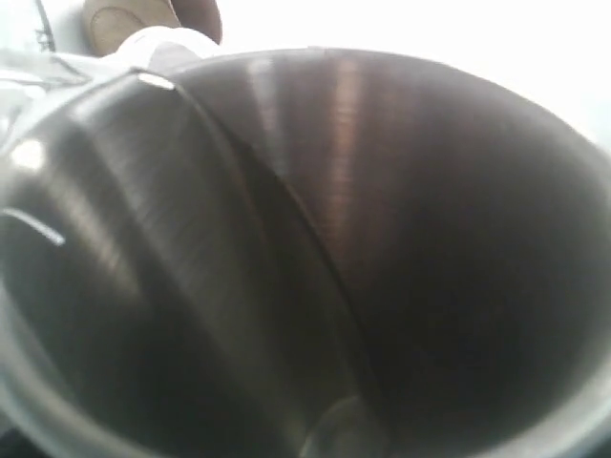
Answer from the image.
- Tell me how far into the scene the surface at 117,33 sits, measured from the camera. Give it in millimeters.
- Approximately 320 mm
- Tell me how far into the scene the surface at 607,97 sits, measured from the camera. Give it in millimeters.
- Approximately 514 mm
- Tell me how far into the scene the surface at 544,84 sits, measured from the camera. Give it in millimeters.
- Approximately 538 mm
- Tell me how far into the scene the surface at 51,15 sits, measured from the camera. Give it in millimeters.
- Approximately 309 mm
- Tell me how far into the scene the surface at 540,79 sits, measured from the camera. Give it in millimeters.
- Approximately 541 mm
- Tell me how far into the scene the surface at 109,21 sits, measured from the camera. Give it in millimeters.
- Approximately 320 mm
